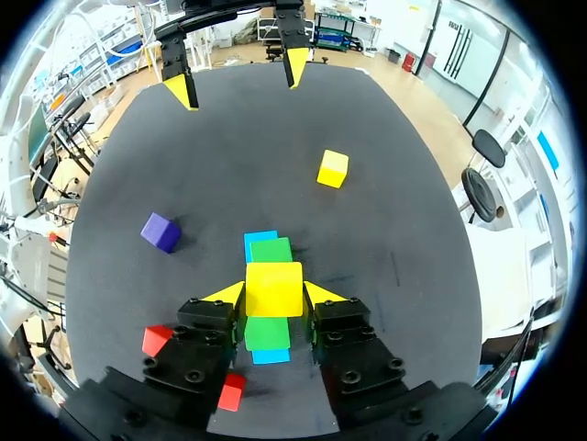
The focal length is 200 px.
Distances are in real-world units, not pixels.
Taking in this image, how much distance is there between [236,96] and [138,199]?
0.258m

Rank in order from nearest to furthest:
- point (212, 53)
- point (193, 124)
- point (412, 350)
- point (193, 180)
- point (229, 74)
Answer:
point (412, 350)
point (193, 180)
point (193, 124)
point (229, 74)
point (212, 53)

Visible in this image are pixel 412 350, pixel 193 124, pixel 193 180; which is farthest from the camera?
pixel 193 124

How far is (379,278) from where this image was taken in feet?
0.606

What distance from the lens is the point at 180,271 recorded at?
18.2cm

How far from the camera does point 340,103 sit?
322 millimetres

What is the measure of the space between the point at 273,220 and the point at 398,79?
138.46 inches

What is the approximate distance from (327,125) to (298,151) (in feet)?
0.272

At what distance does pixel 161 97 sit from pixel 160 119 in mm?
111

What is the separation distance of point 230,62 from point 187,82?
2873mm

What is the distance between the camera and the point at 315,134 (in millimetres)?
276

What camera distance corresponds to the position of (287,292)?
104 millimetres

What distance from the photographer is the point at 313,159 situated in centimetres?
25.3

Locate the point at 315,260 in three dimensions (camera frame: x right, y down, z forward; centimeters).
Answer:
(3.6, 4.8, 19.4)

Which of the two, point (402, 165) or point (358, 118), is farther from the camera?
point (358, 118)

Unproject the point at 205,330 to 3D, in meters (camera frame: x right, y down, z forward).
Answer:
(-0.031, 0.049, 0.066)

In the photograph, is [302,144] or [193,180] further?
[302,144]

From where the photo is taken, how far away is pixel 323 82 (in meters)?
0.361

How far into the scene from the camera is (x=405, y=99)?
182.9 centimetres

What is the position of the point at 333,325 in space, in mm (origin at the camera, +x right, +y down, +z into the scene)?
(22, 47, 69)

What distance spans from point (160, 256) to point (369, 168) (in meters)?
0.294

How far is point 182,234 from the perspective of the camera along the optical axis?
20.1 centimetres

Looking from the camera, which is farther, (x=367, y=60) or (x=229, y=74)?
(x=367, y=60)
